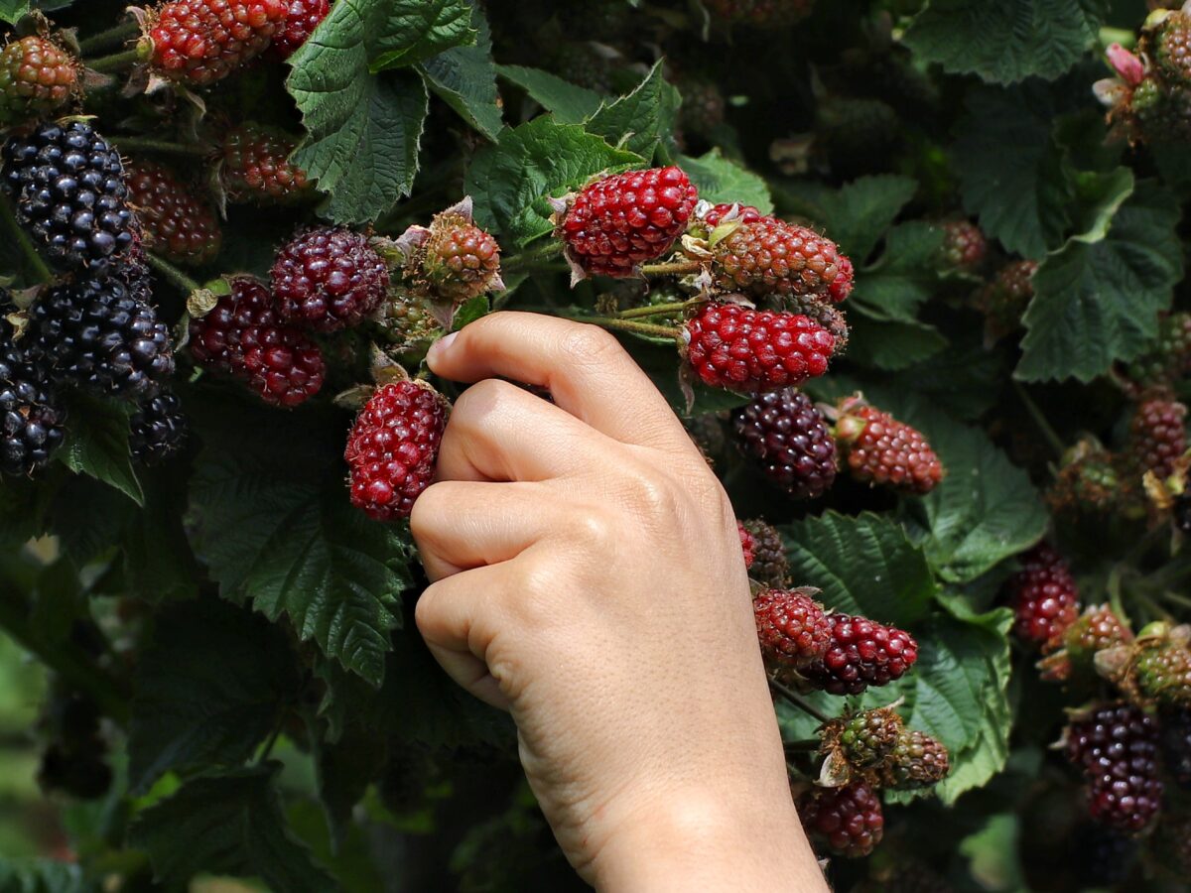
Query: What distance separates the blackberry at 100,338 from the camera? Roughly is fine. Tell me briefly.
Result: About 354 mm from the camera.
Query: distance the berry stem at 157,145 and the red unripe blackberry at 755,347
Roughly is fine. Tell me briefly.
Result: 130 mm or so.
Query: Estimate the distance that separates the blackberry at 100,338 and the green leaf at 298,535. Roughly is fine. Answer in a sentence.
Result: The distance is about 86 mm.
